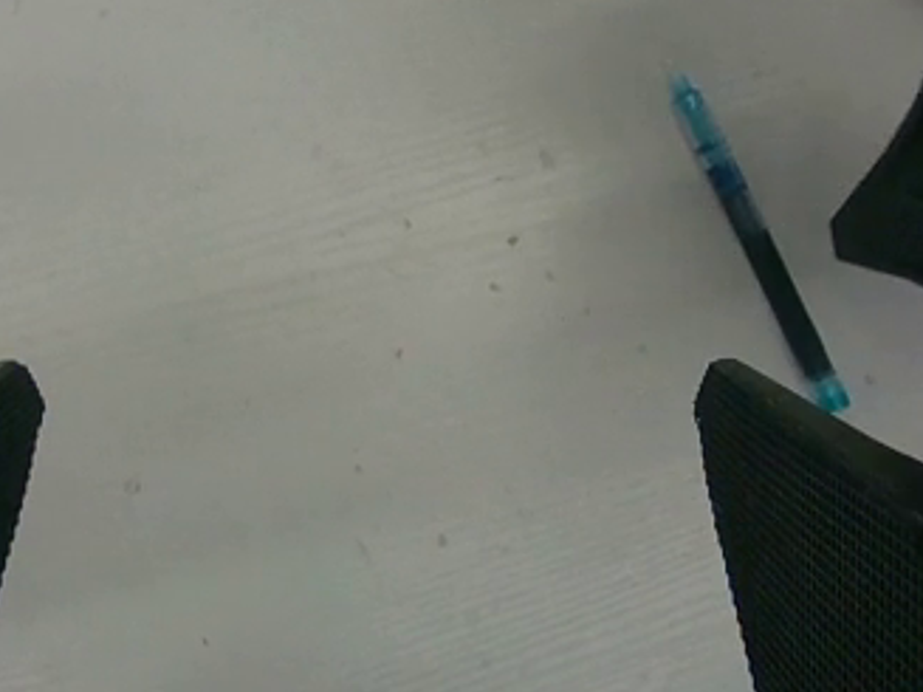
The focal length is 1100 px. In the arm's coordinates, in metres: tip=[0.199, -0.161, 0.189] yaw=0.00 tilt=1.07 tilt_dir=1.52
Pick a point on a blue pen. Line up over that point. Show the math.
Blue pen: pixel (701, 131)
Going straight down, the gripper lands at: (315, 481)
Offset right in the picture: about 0.120 m
Offset up in the picture: about 0.110 m
Picture right, in the arm's axes = (cos(yaw), sin(yaw)) = (cos(0.00), sin(0.00)) = (1.000, 0.000)
Picture up, in the arm's axes = (-sin(yaw), cos(yaw)) = (0.000, 1.000)
Move = offset right * picture right + offset up * picture up = 0.120 * (1.000, 0.000) + 0.110 * (0.000, 1.000) = (0.120, 0.110) m
New position = tip + move = (0.199, -0.161) + (0.120, 0.110) = (0.319, -0.051) m
Length of the move = sqrt(0.120^2 + 0.110^2) = 0.163 m
Lined up already (within 0.02 m)? 0.163 >= 0.02, so no
